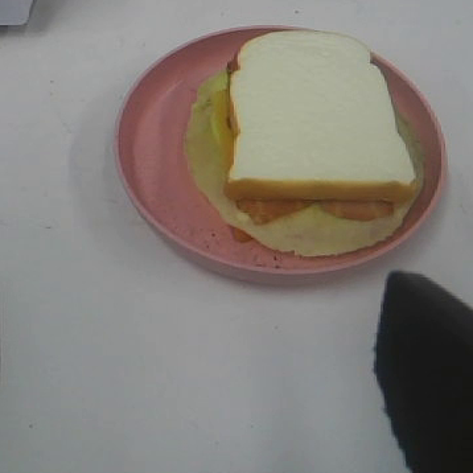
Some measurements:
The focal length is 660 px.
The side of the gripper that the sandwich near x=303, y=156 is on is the right.
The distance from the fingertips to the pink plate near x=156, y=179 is 31.8 cm.
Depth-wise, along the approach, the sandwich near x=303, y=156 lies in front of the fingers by 25.5 cm.
